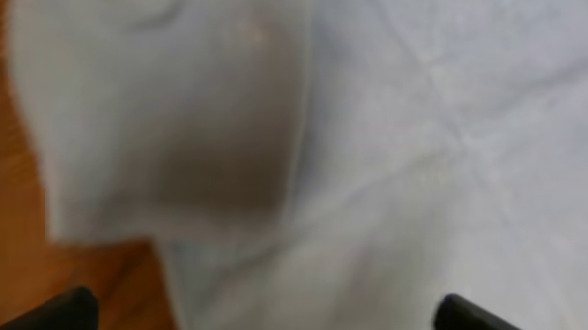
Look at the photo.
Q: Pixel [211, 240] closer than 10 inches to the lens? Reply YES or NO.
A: YES
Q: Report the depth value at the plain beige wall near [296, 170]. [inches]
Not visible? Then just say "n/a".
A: n/a
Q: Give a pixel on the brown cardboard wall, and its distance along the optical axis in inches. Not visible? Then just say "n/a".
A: n/a
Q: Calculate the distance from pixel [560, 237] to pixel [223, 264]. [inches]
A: Best guess: 5.3 inches.
